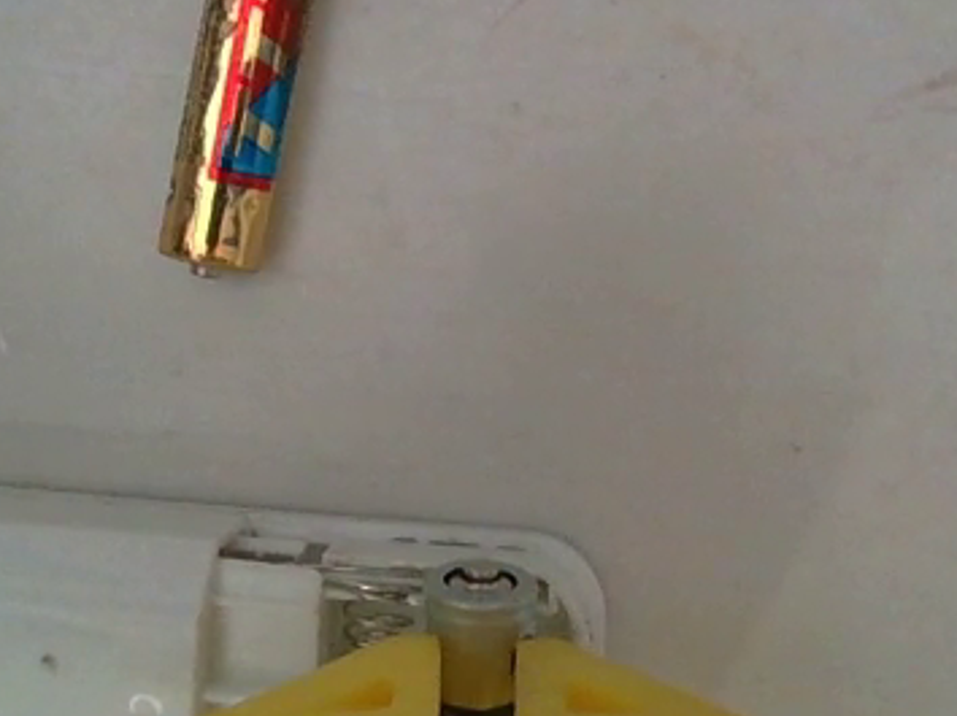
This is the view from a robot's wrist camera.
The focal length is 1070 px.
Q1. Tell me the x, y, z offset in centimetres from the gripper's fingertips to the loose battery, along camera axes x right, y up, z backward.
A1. [-2.2, 5.9, -0.5]

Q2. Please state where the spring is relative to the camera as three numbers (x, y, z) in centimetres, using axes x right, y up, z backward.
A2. [-0.8, -2.5, -9.4]

